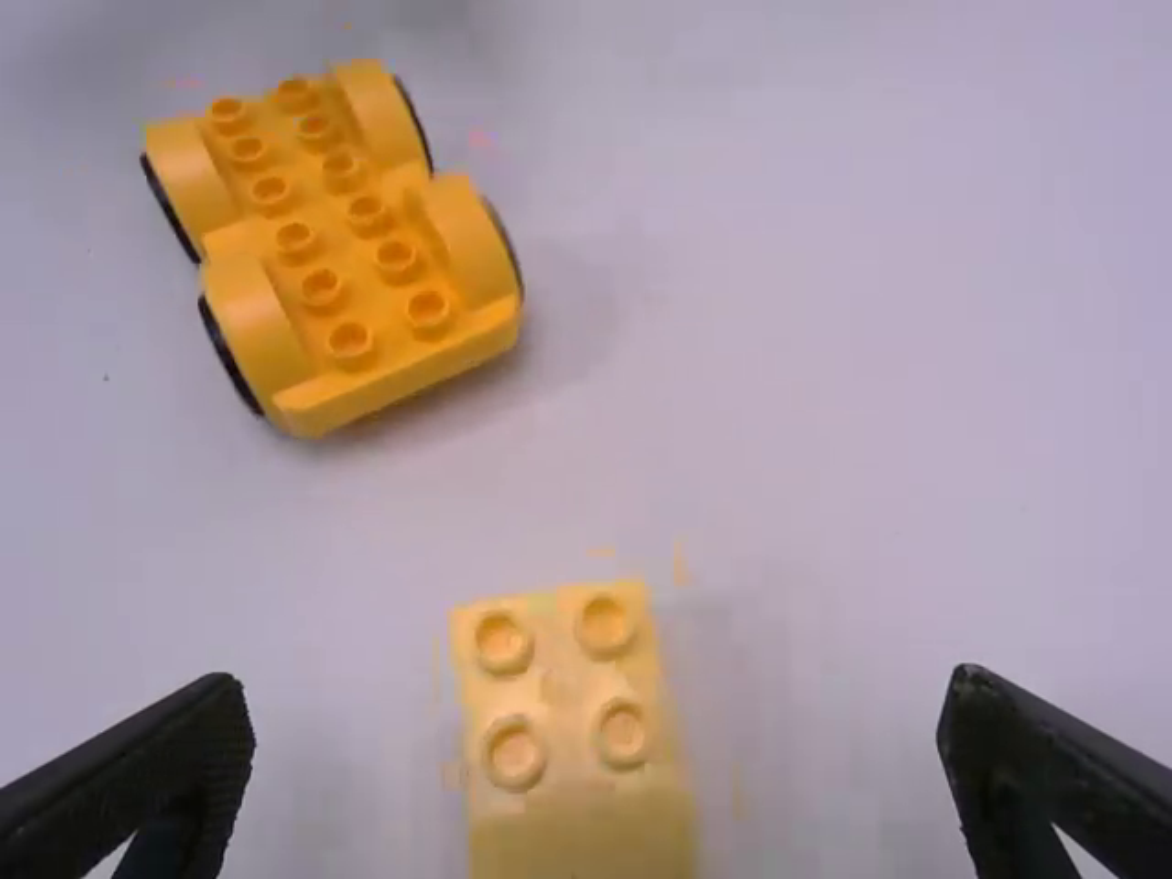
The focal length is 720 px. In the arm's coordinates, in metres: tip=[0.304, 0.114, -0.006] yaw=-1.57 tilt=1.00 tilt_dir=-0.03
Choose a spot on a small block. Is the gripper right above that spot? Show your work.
Small block: at (572, 826)
Where the gripper would land: (591, 721)
Offset right in the picture: about -0.003 m
Offset up in the picture: about -0.013 m
Picture right, in the arm's axes = (cos(yaw), sin(yaw)) = (cos(-1.57), sin(-1.57)) = (0.001, -1.000)
Picture up, in the arm's axes = (-sin(yaw), cos(yaw)) = (1.000, 0.001)
Move = offset right * picture right + offset up * picture up = -0.003 * (0.001, -1.000) + (-0.013) * (1.000, 0.001) = (-0.013, 0.003) m
Target = tip + move = (0.304, 0.114) + (-0.013, 0.003) = (0.291, 0.117) m
Length of the move = sqrt((-0.013)^2 + 0.003^2) = 0.013 m
Lined up (within 0.02 m)? 0.013 < 0.02, so yes
